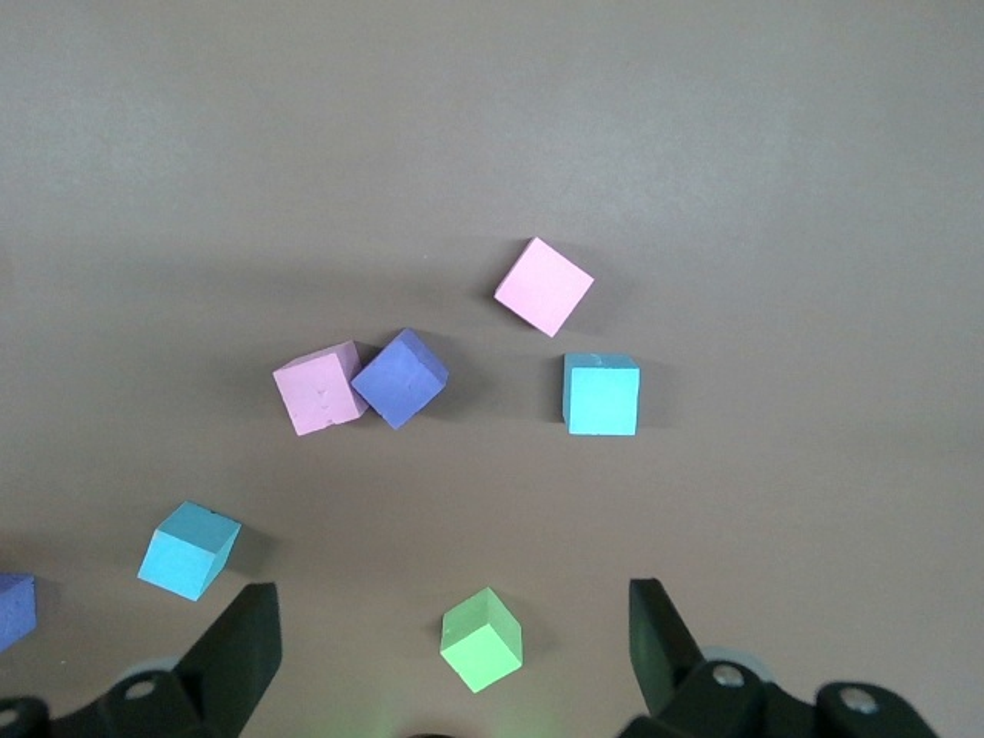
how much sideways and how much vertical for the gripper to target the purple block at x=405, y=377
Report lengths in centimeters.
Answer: Approximately 6.4 centimetres to the left and 1.4 centimetres up.
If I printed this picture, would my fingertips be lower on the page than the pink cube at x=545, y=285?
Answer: Yes.
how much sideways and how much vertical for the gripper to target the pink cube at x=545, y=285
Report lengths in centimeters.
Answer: Approximately 5.4 centimetres to the right and 9.2 centimetres up.
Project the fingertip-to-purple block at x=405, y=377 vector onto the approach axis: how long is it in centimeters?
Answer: Close to 35.5 centimetres.
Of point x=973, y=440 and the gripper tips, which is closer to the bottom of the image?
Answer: The gripper tips are closer to the bottom edge than point x=973, y=440.
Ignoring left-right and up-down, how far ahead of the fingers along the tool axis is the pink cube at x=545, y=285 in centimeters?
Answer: About 33.5 centimetres, forward only.
